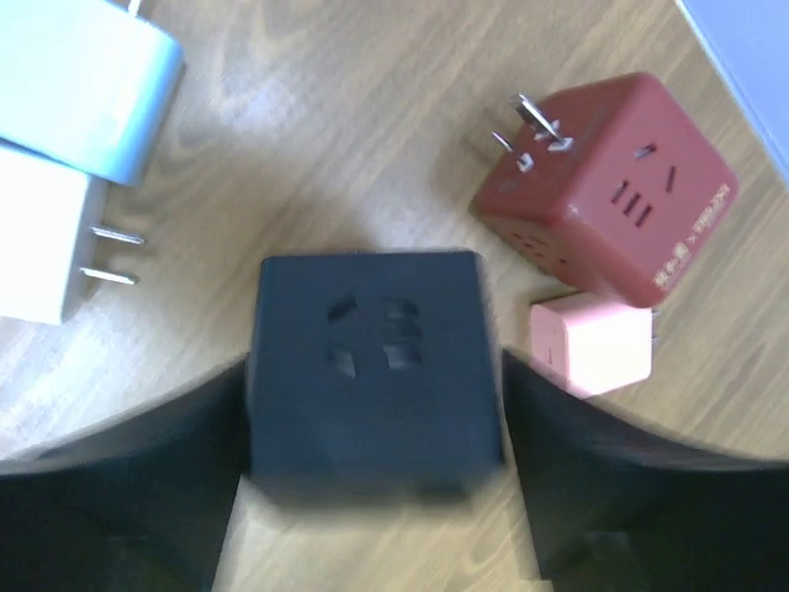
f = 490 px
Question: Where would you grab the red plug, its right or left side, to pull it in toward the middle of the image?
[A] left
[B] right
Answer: A

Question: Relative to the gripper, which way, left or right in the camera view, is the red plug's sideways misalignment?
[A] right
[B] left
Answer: A

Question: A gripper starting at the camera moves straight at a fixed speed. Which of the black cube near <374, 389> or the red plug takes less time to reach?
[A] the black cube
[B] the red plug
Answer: A

